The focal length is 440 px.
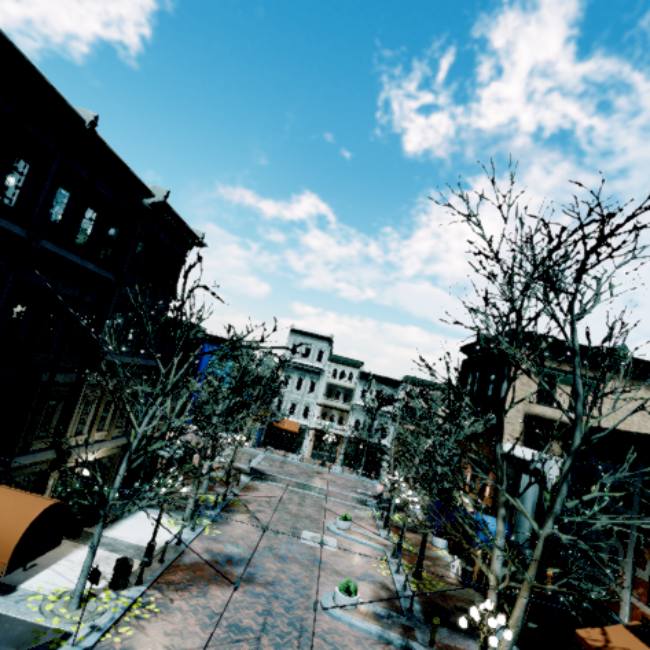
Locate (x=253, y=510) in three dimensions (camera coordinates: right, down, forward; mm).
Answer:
(-4388, 11567, 27932)

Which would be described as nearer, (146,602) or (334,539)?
(146,602)

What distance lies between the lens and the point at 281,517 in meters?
27.9

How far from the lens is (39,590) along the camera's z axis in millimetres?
14389

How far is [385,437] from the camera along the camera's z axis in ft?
154

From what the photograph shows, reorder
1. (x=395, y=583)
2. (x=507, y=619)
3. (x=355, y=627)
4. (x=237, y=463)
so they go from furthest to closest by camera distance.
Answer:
(x=237, y=463)
(x=395, y=583)
(x=507, y=619)
(x=355, y=627)

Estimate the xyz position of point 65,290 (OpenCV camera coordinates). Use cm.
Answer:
(-875, -115, 1509)

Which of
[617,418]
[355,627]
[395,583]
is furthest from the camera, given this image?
[617,418]

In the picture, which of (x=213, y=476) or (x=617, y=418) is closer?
(x=617, y=418)

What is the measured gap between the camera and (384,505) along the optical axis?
37645 millimetres

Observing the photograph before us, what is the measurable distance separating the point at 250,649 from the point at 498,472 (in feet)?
31.6

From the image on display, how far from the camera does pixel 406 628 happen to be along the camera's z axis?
17.6m

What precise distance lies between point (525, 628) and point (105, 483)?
19.3 meters

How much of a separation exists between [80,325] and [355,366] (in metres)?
38.5

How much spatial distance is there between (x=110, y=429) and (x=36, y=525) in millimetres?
10407

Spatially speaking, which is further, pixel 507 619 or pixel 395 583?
pixel 395 583

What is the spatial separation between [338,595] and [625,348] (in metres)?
19.5

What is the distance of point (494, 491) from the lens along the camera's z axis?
933 inches

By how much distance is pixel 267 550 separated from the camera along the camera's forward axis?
73.2 feet

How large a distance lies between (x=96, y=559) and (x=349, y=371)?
37583mm

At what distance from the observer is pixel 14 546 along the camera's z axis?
31.3 feet

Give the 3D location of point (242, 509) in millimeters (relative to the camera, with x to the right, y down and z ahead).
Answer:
(-5026, 11376, 27693)

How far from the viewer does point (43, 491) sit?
1636cm
